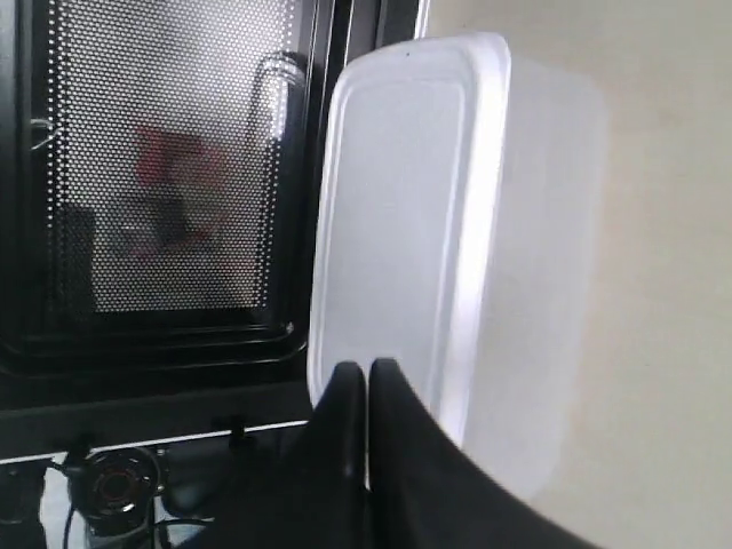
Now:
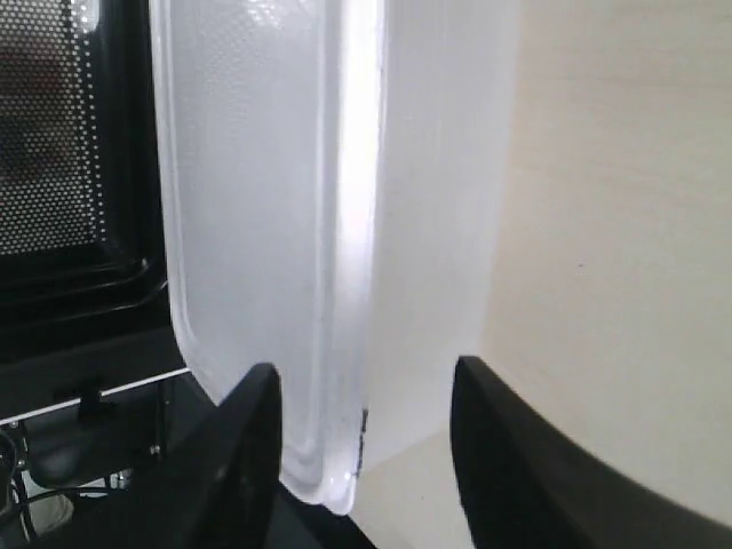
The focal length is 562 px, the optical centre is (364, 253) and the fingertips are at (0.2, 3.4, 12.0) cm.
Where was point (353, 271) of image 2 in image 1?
[462, 344]
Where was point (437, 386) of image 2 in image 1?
[532, 455]
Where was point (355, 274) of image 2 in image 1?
[464, 346]
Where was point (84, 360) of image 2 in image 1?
[235, 399]
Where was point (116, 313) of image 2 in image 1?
[263, 365]
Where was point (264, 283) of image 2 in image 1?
[390, 346]
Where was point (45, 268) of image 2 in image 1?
[209, 322]
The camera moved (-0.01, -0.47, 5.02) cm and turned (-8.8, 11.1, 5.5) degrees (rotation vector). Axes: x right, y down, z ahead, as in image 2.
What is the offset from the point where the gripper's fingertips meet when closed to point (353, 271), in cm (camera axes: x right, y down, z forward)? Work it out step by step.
In image 1: (462, 344)
Lens distortion: small
Without the rotation = (462, 344) rotated by (8.8, -11.1, -5.5) degrees = (356, 252)
Shift in y = 252 − 271 = -19 px
Pixels from centre = 252 − 253 = -1 px
Depth = (focal length × move down − pixels from centre × move ahead) ÷ shift = (562 × (-0.47) − (-1) × 5.02) ÷ (-19) = (-264.14 − (-5.02)) ÷ (-19) = -259.12 ÷ (-19) = 13.6 cm
Right of the camera = (x − centre x) × depth ÷ focal length = (353 − 364) × 13.6 ÷ 562 = -0.3 cm
Down from the camera = (y − centre y) × depth ÷ focal length = (271 − 253) × 13.6 ÷ 562 = 0.4 cm
From the fingertips = (right, down, depth) − fingertips = (-0.3, 0.4, 13.6) − (0.2, 3.4, 12.0) = (-0.5, -3.0, 1.6) cm
Between the fingers? no
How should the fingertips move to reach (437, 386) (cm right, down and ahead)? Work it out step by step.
In image 1: (532, 455)
Lens distortion: small
Without the rotation = (532, 455) rotated by (8.8, -11.1, -5.5) degrees = (427, 346)
Shift in y = 346 − 386 = -40 px
Pixels from centre = 346 − 253 = 93 px
Depth = (focal length × move down − pixels from centre × move ahead) ÷ shift = (562 × (-0.47) − 93 × 5.02) ÷ (-40) = (-264.14 − 466.86) ÷ (-40) = -731 ÷ (-40) = 18.3 cm
Right of the camera = (x − centre x) × depth ÷ focal length = (437 − 364) × 18.3 ÷ 562 = 2.4 cm
Down from the camera = (y − centre y) × depth ÷ focal length = (386 − 253) × 18.3 ÷ 562 = 4.3 cm
From the fingertips = (right, down, depth) − fingertips = (2.4, 4.3, 18.3) − (0.2, 3.4, 12.0) = (2.2, 0.9, 6.3) cm
Between the fingers? no
